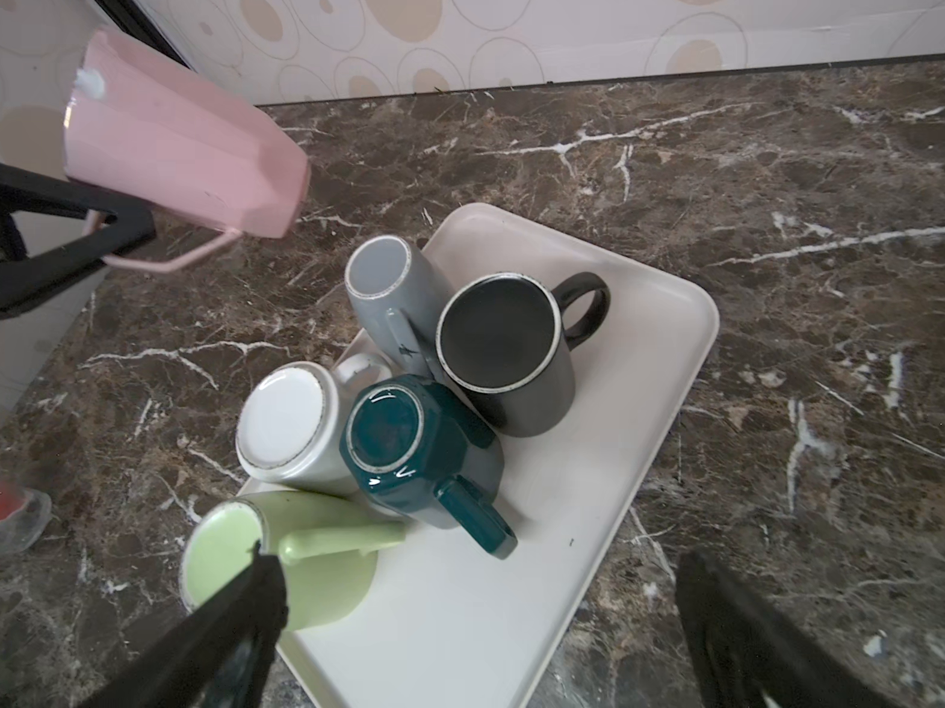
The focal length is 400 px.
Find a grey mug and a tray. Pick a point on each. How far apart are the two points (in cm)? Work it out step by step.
Grey mug: at (397, 290), depth ≈ 27.8 cm
Tray: at (449, 636), depth ≈ 27.2 cm
Gap across the image ≈ 22.2 cm
Depth gap = 27.8 - 27.2 = 0.6 cm
Straight-line distance = √(gap across the image² + depth gap²) = √(22.2² + 0.6²) = 22.2 cm
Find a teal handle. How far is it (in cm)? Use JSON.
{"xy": [461, 498], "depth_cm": 23.1}
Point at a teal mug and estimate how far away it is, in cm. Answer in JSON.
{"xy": [421, 453], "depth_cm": 21.4}
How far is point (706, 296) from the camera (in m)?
0.309
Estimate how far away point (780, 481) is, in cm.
26.1
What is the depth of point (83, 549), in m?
0.385
